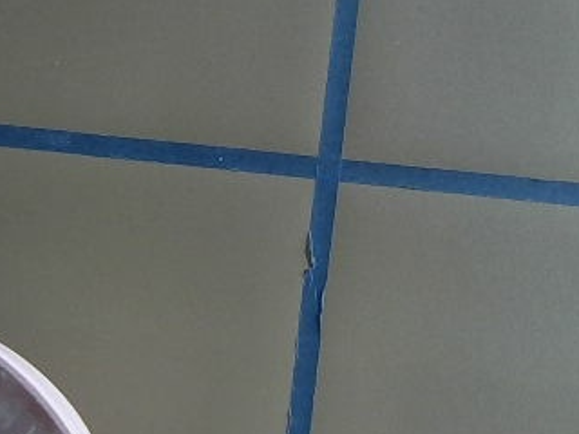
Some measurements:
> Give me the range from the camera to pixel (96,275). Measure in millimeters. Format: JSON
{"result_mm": 369}
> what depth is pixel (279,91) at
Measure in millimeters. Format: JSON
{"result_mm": 371}
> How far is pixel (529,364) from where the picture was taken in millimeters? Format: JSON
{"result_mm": 364}
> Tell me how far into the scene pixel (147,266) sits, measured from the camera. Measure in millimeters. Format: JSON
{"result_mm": 368}
